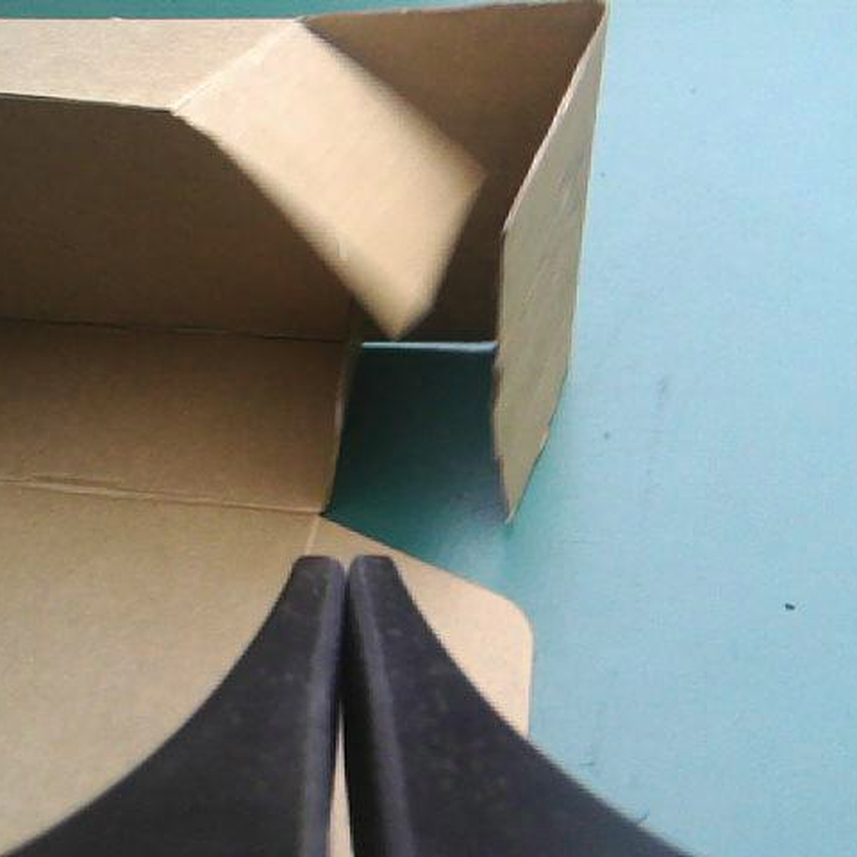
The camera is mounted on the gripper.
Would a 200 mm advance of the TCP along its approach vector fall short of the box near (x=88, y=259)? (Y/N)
Y.
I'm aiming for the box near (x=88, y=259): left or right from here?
Left.
